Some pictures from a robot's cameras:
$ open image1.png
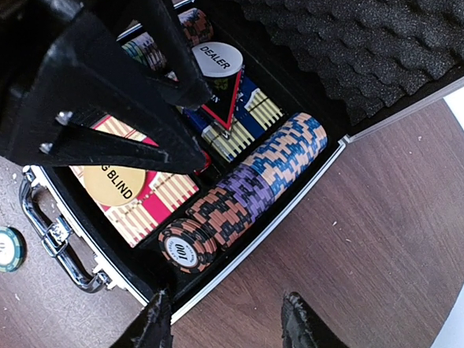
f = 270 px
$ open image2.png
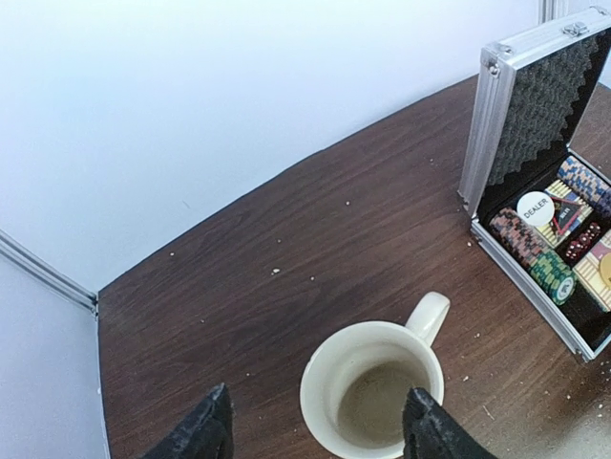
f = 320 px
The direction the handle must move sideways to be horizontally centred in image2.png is left.
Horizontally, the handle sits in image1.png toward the left.
